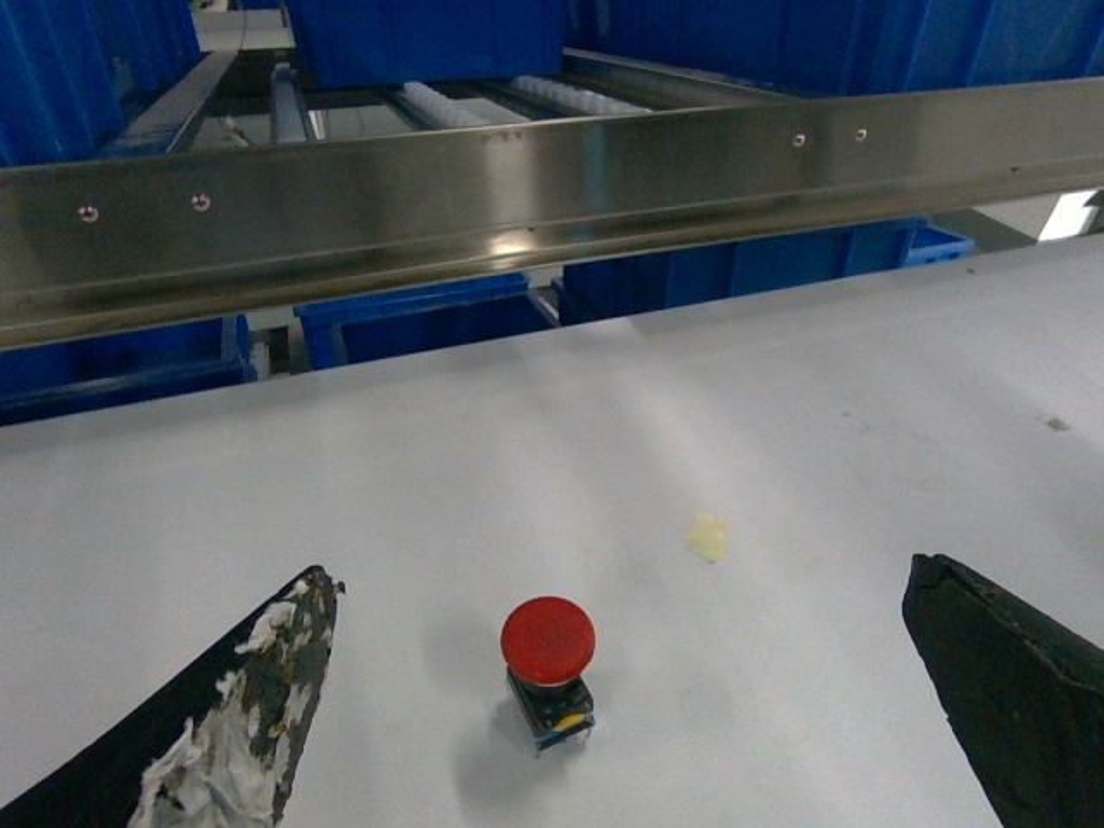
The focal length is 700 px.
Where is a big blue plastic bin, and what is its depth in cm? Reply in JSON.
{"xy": [351, 42], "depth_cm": 79.4}
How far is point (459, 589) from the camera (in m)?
0.379
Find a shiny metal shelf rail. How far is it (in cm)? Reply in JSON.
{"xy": [112, 245], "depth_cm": 38.7}
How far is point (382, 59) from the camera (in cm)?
81.4
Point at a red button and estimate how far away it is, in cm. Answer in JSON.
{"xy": [545, 633], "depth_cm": 27.7}
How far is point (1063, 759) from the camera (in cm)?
7.7
